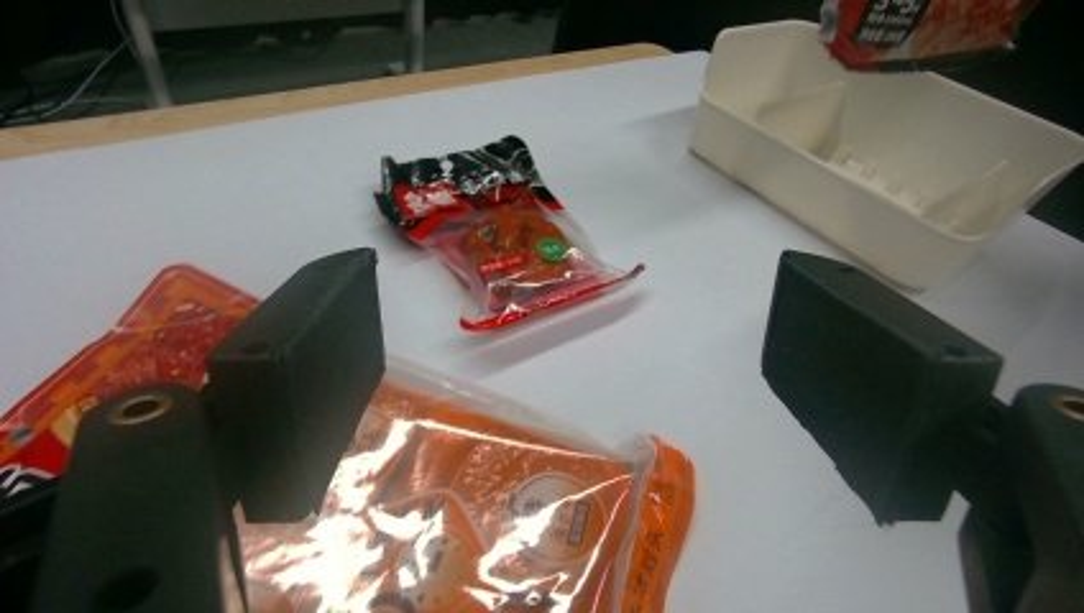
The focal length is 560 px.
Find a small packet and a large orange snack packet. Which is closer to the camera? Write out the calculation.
Small packet: at (883, 34), depth ≈ 30.7 cm
Large orange snack packet: at (492, 517), depth ≈ 19.5 cm
Compare the depths: 19.5 < 30.7
Closer: large orange snack packet
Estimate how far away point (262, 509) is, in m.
0.075
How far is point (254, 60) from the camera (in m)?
1.893
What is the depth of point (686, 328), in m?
0.314
